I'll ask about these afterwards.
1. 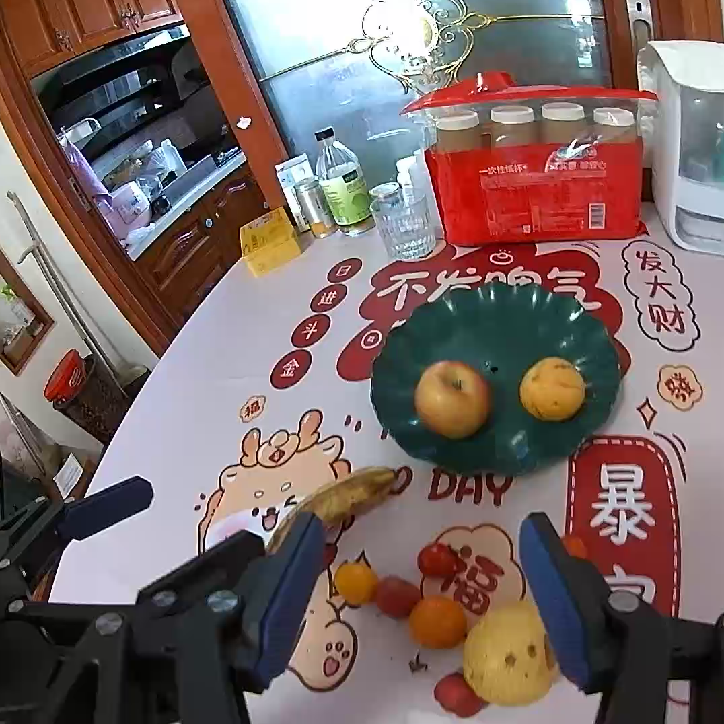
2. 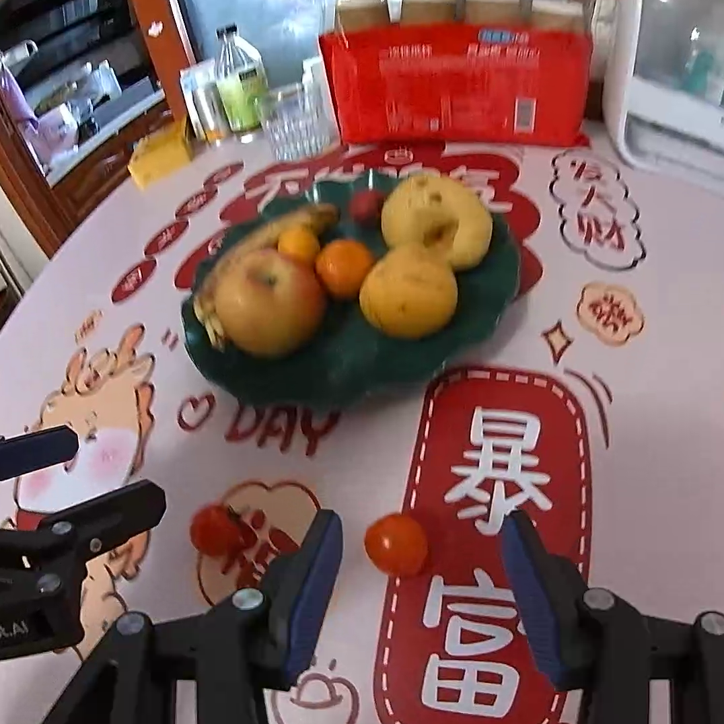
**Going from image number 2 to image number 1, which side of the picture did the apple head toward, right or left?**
right

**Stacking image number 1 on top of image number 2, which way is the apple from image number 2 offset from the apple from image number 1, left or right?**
left

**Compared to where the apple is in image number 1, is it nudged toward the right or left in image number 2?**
left

